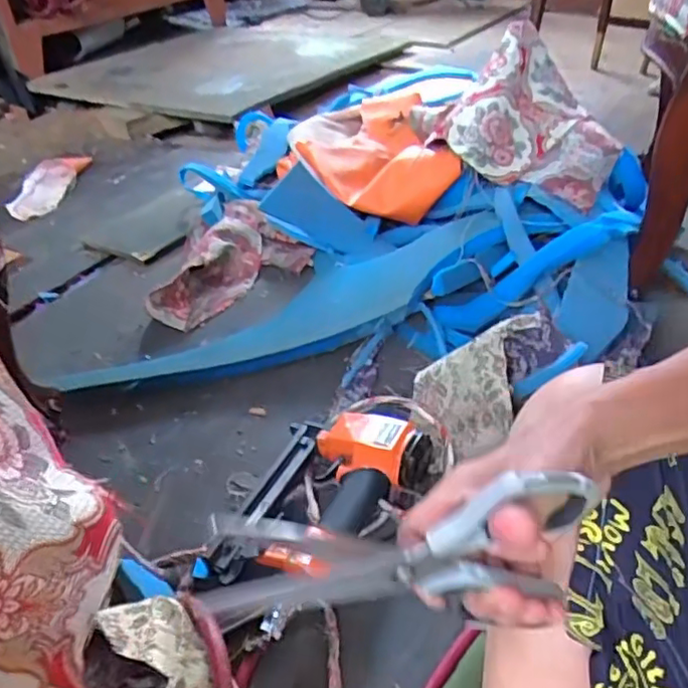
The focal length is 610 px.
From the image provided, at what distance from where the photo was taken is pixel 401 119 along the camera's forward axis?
113.3cm

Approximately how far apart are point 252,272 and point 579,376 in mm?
605

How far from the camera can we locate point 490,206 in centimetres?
86.8

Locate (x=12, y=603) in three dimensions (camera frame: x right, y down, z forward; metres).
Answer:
(-0.165, 0.129, 0.304)

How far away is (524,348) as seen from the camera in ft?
2.368

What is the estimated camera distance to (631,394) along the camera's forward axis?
0.361m

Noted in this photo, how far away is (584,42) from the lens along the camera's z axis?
2.085m

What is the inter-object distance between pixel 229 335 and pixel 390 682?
48.8 cm

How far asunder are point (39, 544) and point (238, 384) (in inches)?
18.41

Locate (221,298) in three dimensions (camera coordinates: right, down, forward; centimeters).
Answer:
(-18.6, -7.0, 92.8)

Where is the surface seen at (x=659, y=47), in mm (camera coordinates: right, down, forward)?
(358, -336, 692)

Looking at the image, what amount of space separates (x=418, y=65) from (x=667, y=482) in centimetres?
185.7

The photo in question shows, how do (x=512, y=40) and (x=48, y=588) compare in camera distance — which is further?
(x=512, y=40)

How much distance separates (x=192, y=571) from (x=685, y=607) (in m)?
0.416

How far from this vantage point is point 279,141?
115.1cm

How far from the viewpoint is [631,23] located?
2.120 meters

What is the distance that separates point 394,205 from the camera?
0.934 m

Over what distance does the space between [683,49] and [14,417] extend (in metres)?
0.733

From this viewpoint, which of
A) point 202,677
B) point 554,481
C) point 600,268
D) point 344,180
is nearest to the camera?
point 554,481

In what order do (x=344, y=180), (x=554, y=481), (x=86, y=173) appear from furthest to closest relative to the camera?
(x=86, y=173) → (x=344, y=180) → (x=554, y=481)

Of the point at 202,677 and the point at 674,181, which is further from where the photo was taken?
the point at 674,181

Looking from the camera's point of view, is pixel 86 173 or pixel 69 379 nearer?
pixel 69 379

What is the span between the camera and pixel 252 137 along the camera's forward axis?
1.256 m
